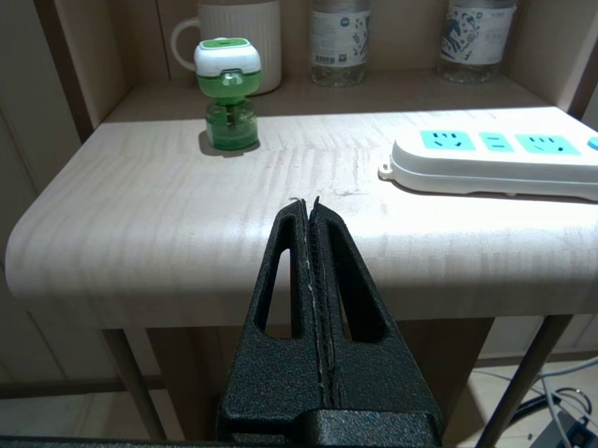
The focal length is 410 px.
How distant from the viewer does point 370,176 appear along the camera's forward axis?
1.050ft

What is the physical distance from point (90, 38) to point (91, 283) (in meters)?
0.293

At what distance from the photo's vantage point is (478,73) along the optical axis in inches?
19.45

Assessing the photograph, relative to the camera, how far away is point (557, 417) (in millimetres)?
834

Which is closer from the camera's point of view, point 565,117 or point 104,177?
point 104,177

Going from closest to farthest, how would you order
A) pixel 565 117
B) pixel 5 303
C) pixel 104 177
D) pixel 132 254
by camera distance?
pixel 132 254, pixel 104 177, pixel 565 117, pixel 5 303

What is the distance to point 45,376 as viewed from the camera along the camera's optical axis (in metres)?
0.924

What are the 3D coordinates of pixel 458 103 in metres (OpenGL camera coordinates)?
(0.172, 0.130, -0.451)

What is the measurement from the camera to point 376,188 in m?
0.306

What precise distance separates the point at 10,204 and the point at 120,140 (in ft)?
1.212

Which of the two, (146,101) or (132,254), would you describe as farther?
(146,101)

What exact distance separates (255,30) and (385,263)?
0.313 m

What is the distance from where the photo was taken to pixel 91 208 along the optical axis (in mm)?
293

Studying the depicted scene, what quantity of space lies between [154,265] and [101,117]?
0.254 meters

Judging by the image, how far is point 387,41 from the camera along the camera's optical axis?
21.08 inches

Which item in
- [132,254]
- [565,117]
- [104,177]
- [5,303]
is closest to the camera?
[132,254]

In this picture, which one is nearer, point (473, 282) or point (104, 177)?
point (473, 282)

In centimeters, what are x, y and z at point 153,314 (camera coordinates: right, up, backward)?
(-10.1, -6.3, -27.5)

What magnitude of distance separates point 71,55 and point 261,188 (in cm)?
24.0

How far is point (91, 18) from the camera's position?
41.9cm

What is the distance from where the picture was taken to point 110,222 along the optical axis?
27.8 cm

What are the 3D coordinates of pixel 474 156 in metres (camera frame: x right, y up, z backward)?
(0.118, 0.045, -0.281)

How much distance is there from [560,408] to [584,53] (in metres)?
0.760
